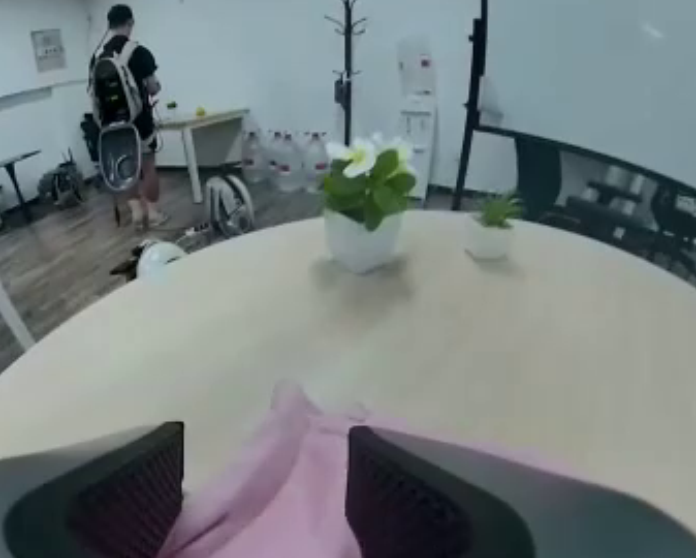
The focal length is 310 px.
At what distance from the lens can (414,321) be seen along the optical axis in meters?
0.302

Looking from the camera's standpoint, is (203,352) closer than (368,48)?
Yes

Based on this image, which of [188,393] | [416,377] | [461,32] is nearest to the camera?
[188,393]

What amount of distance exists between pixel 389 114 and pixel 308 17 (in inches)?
45.09

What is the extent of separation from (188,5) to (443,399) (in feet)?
13.381

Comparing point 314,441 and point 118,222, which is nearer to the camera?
point 314,441

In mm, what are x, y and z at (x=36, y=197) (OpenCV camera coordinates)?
(-3776, -1049, 2577)

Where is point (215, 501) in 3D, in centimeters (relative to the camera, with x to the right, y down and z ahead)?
(-6.5, 12.1, 13.7)

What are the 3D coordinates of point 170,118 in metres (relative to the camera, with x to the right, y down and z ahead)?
(-1.626, -1.563, 2.456)

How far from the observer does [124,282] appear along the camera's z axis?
5.016 ft

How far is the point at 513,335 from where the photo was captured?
29.3 centimetres

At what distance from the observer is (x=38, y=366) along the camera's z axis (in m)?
0.194

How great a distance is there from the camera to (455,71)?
226.3cm

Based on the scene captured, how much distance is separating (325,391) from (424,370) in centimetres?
8.3

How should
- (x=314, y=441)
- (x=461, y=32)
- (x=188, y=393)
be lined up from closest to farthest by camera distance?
(x=314, y=441), (x=188, y=393), (x=461, y=32)

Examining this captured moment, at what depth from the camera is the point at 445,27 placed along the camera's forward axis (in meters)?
2.114

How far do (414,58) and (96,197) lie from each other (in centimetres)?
355.3

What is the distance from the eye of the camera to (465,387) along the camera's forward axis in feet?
0.788

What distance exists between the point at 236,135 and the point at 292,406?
347.4 centimetres

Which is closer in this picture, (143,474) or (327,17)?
(143,474)

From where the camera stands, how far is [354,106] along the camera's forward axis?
2.599 metres

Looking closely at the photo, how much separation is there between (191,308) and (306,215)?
2.147 meters

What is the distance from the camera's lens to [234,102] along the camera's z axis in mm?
2850
